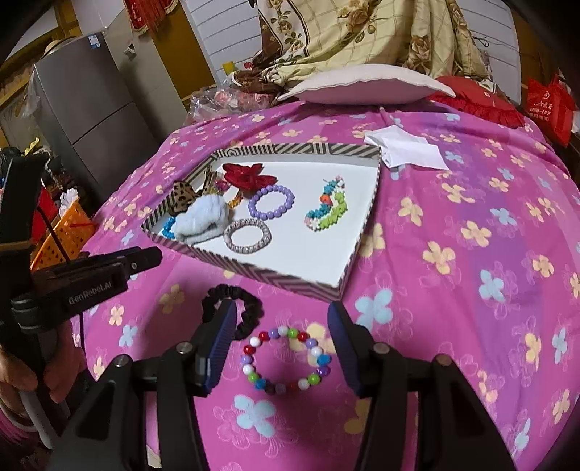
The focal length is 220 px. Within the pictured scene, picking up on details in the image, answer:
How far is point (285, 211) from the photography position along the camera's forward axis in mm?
283

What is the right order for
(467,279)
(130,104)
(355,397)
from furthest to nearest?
(130,104) > (467,279) > (355,397)

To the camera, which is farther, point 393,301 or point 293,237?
point 293,237

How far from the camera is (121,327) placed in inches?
9.51

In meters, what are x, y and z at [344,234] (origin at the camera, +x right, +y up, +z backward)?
(0.070, 0.015, -0.234)

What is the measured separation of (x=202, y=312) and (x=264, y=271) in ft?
0.306

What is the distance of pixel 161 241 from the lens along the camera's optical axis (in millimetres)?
301

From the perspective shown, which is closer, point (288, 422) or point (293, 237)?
point (288, 422)

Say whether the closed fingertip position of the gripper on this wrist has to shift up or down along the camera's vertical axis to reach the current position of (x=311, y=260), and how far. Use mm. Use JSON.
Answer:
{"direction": "up", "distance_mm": 24}

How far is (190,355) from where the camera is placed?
73 millimetres

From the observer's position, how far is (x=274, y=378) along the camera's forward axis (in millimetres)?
162

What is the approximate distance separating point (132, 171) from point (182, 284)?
1.358m

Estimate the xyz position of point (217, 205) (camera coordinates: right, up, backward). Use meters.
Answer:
(-0.081, 0.055, -0.278)

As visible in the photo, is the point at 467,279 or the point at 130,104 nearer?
the point at 467,279

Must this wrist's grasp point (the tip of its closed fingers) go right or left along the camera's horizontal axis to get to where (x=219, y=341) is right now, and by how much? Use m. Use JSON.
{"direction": "left", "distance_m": 0.027}

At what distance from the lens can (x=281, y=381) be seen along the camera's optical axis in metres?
0.159

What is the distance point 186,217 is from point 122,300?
0.169 m

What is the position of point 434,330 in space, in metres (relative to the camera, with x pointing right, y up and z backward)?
(0.129, -0.069, -0.143)

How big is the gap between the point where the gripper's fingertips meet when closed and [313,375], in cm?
7.0

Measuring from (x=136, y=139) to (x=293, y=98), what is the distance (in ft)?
3.557

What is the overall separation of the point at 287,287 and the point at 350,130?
372 millimetres

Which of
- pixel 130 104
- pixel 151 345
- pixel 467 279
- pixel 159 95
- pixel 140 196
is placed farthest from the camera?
pixel 159 95

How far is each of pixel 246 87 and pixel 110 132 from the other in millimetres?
915

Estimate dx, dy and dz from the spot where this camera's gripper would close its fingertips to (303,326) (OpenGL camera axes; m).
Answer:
(0.020, -0.033, -0.057)

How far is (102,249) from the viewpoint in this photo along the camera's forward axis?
40.1cm

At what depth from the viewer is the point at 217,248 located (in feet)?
0.911

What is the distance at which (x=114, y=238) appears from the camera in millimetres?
407
